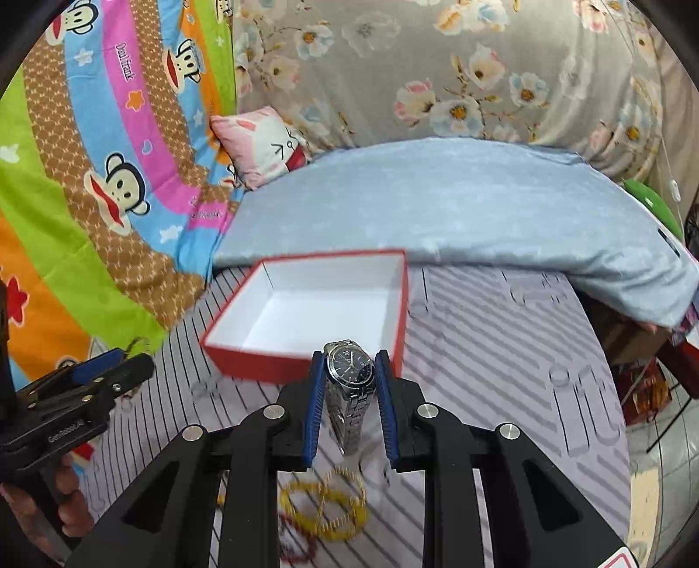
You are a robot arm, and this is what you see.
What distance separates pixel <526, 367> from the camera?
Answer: about 9.7 in
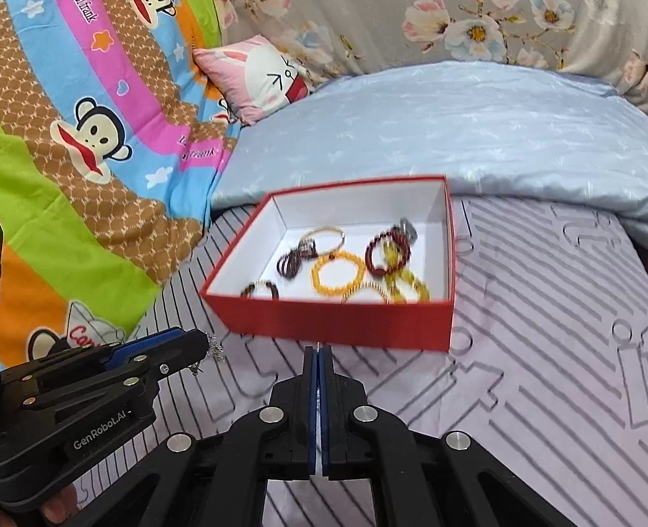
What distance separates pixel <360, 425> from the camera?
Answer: about 2.7 in
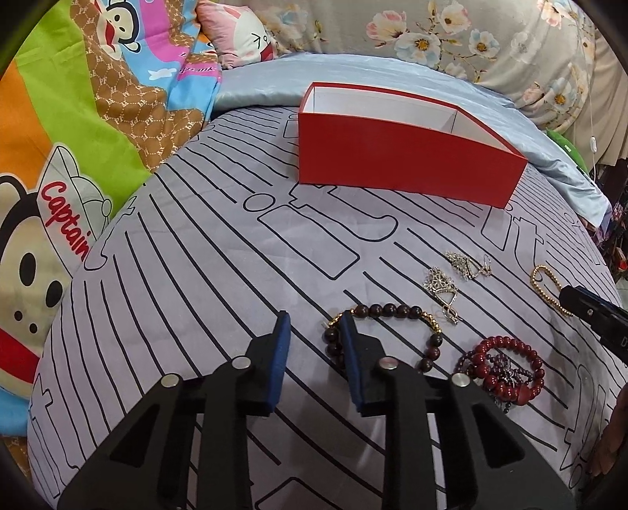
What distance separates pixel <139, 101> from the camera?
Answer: about 9.6 in
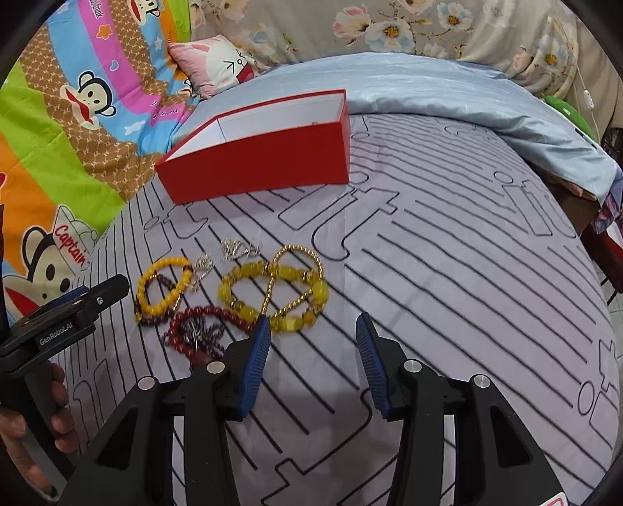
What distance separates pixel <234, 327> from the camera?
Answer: about 6.2 in
